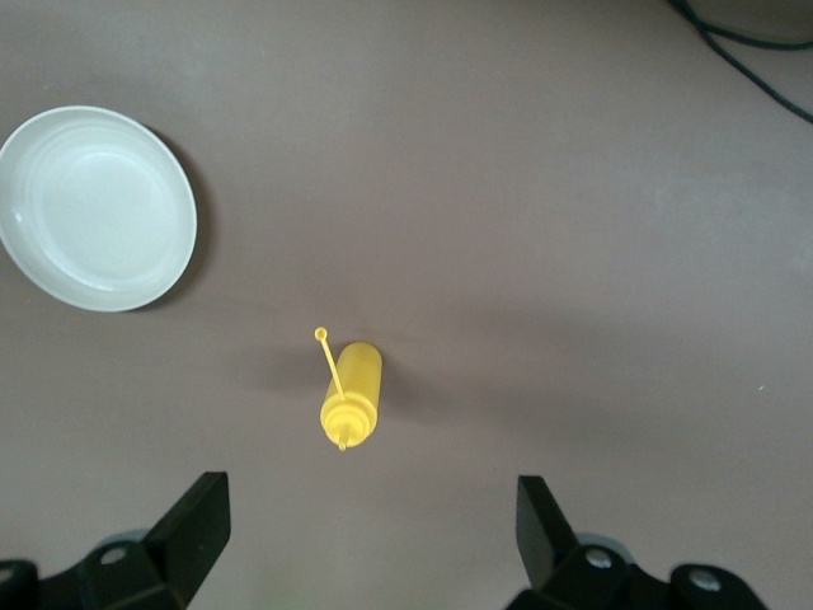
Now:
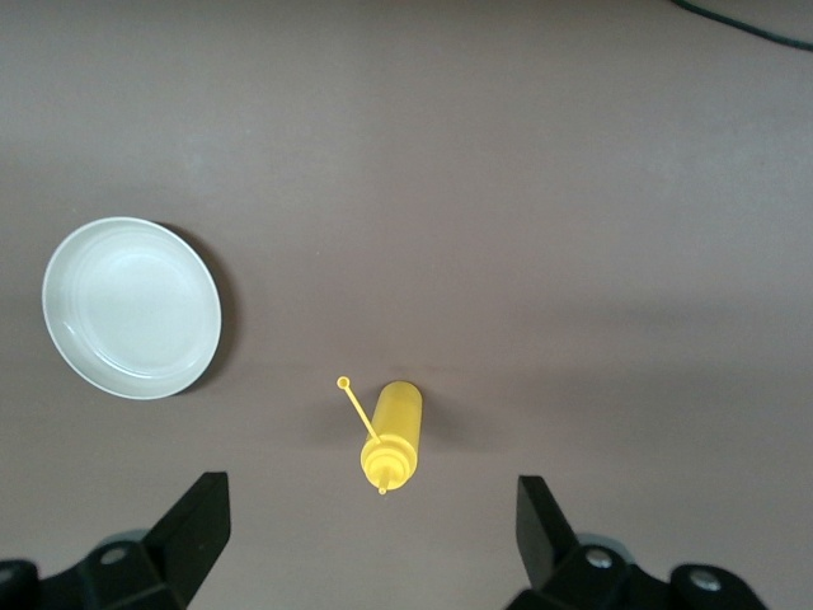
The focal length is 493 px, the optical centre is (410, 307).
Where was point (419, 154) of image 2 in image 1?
[434, 122]
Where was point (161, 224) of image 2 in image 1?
[147, 127]
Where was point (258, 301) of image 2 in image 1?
[236, 233]
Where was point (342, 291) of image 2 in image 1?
[326, 242]
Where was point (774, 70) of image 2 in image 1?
[771, 128]
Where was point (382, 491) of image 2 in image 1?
[342, 447]
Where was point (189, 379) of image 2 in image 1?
[147, 298]
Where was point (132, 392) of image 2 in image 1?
[79, 299]
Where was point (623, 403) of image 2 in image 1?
[566, 402]
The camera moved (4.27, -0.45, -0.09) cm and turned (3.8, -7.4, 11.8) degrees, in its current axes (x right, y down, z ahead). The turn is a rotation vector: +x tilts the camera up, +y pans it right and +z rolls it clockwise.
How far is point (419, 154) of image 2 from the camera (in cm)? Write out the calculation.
In image 1: (434, 122)
Lens distortion: small
With the camera's turn undone = (434, 122) rotated by (-3.8, 7.4, -11.8) degrees = (462, 149)
Shift in x = 462 - 419 = 43 px
Pixels from centre = 462 - 410 = 52 px
Depth = (focal length * move right - pixels from centre * move ahead) / shift = (493 * 4.27 - 52 * (-0.09)) / 43 = (2105.11 - (-4.68)) / 43 = 2109.79 / 43 = 49.1 cm
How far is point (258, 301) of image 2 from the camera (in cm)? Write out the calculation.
In image 1: (236, 233)
Lens distortion: small
With the camera's turn undone = (236, 233) rotated by (-3.8, 7.4, -11.8) degrees = (298, 297)
Shift in x = 298 - 258 = 40 px
Pixels from centre = 298 - 410 = -112 px
Depth = (focal length * move right - pixels from centre * move ahead) / shift = (493 * 4.27 - (-112) * (-0.09)) / 40 = (2105.11 - 10.08) / 40 = 2095.03 / 40 = 52.4 cm
